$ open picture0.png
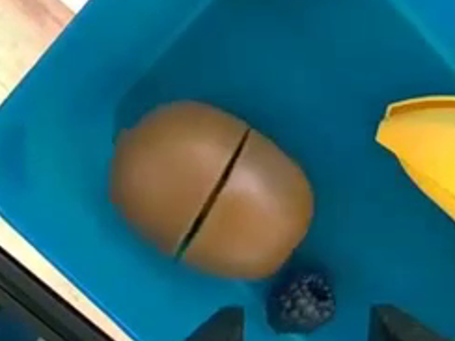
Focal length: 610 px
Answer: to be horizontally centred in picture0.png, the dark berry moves left.
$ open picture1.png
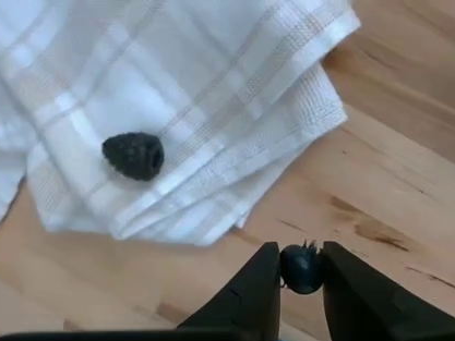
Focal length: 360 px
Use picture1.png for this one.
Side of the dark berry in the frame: left.
